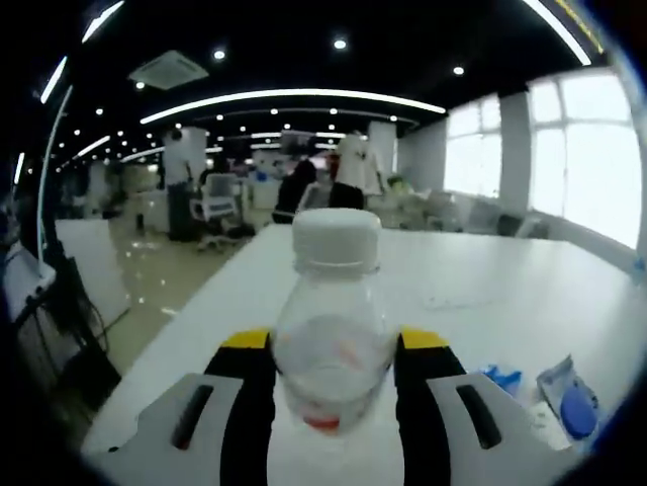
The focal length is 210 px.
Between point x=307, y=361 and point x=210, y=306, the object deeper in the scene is point x=210, y=306.
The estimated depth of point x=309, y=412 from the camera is 3 inches.
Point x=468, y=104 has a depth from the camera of 112 inches.
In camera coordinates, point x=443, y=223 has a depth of 96 inches.
